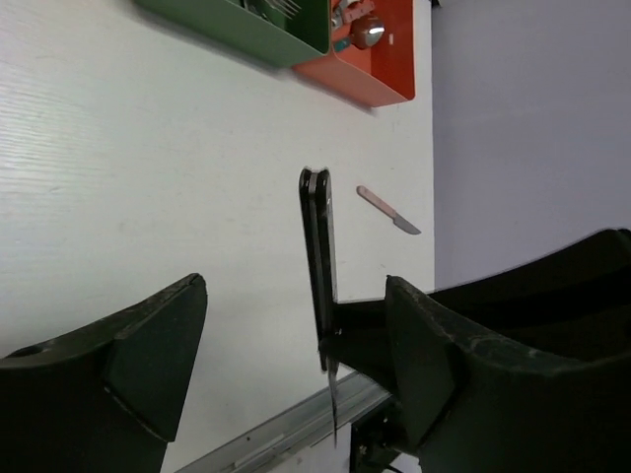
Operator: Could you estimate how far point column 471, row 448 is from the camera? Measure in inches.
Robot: Its depth is about 2.8 inches.
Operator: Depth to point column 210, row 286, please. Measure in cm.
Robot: Roughly 34.4 centimetres.
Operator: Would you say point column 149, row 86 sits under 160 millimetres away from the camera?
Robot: no
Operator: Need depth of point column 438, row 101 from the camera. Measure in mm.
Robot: I'd say 834 millimetres.
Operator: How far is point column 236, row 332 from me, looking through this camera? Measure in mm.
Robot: The depth is 368 millimetres.
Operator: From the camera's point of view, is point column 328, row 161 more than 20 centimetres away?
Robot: yes
